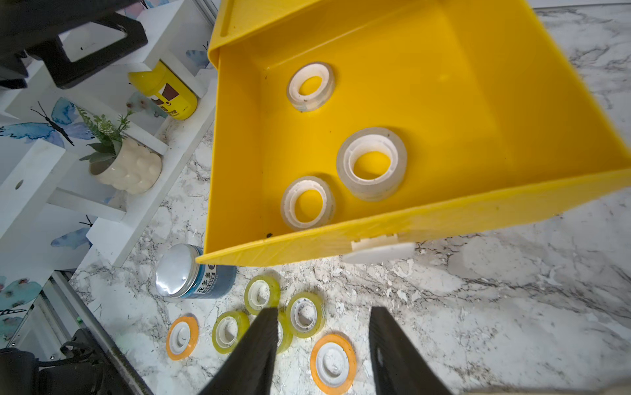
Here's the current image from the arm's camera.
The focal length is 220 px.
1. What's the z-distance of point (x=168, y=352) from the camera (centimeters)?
roughly 32.8 centimeters
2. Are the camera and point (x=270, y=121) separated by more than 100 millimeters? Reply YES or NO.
YES
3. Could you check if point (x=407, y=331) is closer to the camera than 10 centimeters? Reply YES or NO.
NO
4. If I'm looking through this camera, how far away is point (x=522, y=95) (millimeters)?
roughly 116 millimeters
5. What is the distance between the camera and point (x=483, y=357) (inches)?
roughly 8.6 inches
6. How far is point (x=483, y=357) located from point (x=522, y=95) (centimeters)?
roughly 23.0 centimeters
